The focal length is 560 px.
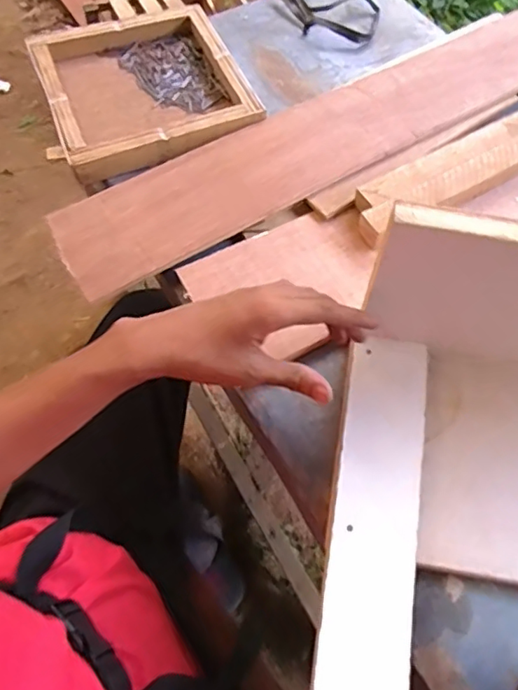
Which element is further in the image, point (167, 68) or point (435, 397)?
point (167, 68)

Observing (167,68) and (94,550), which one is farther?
(167,68)

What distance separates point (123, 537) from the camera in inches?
24.98

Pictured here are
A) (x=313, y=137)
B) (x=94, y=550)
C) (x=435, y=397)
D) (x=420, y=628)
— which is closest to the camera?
(x=420, y=628)

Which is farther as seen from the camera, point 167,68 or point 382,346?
point 167,68

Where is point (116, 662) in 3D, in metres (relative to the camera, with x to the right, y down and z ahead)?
(-0.108, 0.240, 0.478)

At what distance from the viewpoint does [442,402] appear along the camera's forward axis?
1.627 ft

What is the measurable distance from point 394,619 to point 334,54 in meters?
0.669

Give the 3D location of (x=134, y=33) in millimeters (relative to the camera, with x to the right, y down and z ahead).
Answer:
(-167, -417, 720)

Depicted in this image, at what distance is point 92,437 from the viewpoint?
0.664 m

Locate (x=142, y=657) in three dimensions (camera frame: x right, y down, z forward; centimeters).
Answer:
(-9.4, 25.5, 51.2)

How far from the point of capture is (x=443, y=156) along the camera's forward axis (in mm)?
585

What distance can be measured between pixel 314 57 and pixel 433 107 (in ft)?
0.643

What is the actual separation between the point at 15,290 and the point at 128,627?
960mm

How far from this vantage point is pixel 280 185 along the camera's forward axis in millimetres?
591

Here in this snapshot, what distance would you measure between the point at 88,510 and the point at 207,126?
1.446 feet

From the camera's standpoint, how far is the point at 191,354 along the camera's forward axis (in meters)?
0.398

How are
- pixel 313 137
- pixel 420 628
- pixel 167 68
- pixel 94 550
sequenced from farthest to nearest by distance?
1. pixel 167 68
2. pixel 313 137
3. pixel 94 550
4. pixel 420 628

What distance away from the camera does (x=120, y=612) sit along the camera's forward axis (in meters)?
0.529

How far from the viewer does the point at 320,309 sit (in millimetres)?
394

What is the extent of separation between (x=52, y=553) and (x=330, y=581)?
25.2 cm

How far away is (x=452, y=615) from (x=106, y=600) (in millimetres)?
290

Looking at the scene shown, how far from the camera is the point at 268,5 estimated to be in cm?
77.4
